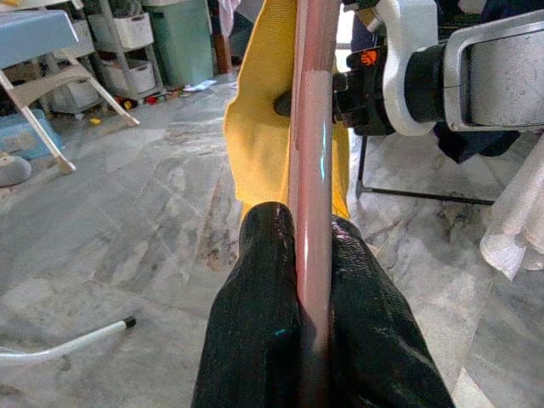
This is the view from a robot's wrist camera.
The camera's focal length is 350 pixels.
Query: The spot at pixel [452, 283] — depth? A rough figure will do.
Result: The z-distance from the camera to the spot at pixel [452, 283] is 99 centimeters.
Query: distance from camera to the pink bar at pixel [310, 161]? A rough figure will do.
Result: The range from the camera to the pink bar at pixel [310, 161] is 7 centimeters.
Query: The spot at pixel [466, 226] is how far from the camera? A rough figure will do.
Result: The depth at the spot at pixel [466, 226] is 118 centimeters.
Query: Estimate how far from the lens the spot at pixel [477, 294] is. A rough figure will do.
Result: In this image, the depth of the spot at pixel [477, 294] is roughly 96 centimeters.
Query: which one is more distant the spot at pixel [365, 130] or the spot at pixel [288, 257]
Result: Between the spot at pixel [365, 130] and the spot at pixel [288, 257], the greater distance from the camera belongs to the spot at pixel [365, 130].
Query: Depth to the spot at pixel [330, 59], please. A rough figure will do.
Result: The spot at pixel [330, 59] lies at roughly 8 centimeters from the camera.
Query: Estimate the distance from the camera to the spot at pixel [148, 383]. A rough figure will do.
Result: The spot at pixel [148, 383] sits 80 centimeters from the camera.
